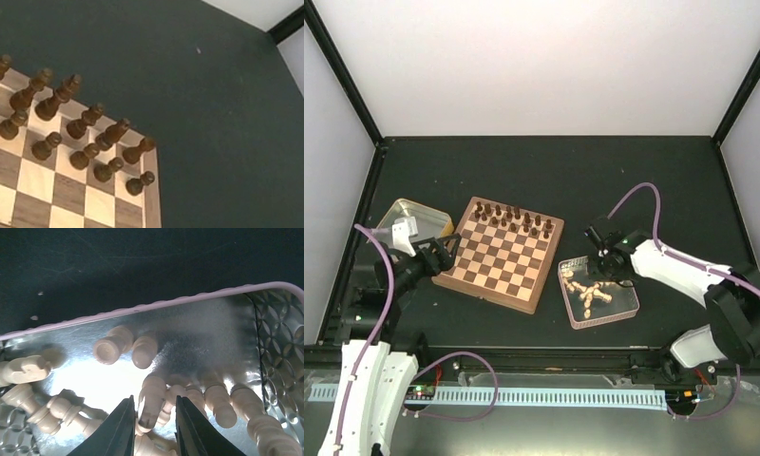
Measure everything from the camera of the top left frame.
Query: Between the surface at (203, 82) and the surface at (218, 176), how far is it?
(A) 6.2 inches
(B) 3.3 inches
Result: A
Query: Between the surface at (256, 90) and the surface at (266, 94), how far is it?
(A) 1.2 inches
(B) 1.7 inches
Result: A
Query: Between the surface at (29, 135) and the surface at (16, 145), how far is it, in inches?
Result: 0.7 inches
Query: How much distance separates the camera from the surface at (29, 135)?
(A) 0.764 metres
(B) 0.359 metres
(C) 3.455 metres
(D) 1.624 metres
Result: B
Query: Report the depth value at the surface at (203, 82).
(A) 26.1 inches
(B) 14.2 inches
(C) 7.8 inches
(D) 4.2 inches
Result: A
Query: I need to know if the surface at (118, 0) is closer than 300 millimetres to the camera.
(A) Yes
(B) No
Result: B
